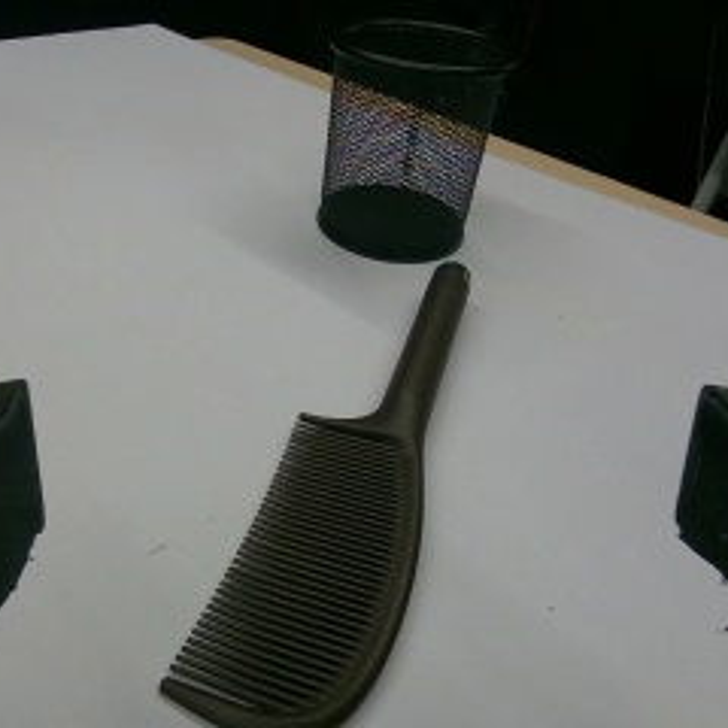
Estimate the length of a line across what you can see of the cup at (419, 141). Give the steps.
Physical size: about 7.6 cm
Edge pixels: (328, 135), (482, 146)
Apparent size = sqrt((482 - 328)^2 + (146 - 135)^2) = 154 px
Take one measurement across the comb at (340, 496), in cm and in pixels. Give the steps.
Physical size: about 5.3 cm
Edge pixels: (281, 465), (421, 538)
Apparent size = sqrt((421 - 281)^2 + (538 - 465)^2) = 158 px
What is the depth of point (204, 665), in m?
0.17
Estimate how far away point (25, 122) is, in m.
0.45
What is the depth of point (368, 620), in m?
0.18
